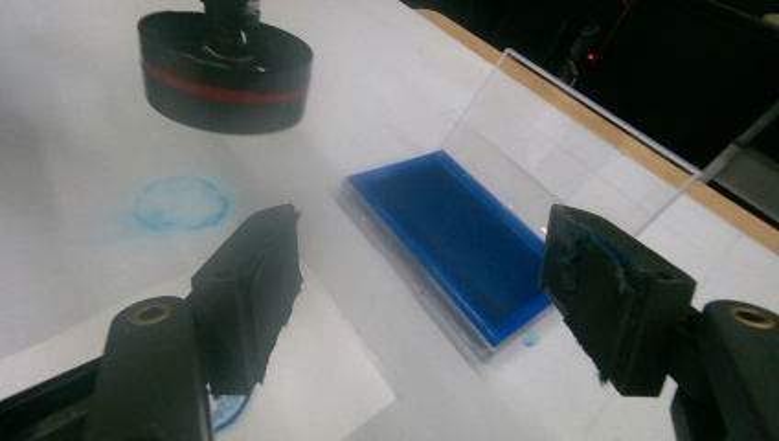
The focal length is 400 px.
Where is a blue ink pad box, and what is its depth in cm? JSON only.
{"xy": [465, 241], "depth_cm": 23.8}
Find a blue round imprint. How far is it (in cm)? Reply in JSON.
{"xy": [182, 203], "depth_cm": 22.9}
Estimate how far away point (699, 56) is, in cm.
139.0
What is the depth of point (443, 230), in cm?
24.1
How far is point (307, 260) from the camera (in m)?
0.221
